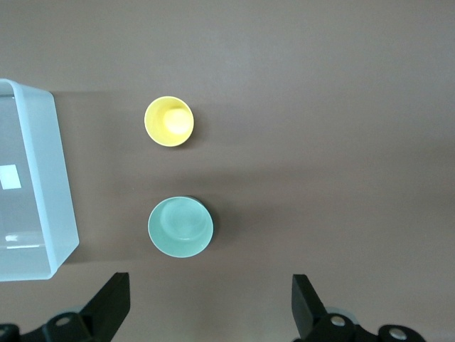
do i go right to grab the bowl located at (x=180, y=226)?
no
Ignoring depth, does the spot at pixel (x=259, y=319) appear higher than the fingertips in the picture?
no
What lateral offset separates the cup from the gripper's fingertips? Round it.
left 10 centimeters
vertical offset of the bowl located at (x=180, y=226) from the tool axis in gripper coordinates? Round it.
down 8 centimeters
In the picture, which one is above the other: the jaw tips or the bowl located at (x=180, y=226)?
the bowl located at (x=180, y=226)
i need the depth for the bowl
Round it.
55 centimeters
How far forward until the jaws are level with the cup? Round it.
35 centimeters
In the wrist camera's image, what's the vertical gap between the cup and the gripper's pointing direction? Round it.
up 12 centimeters
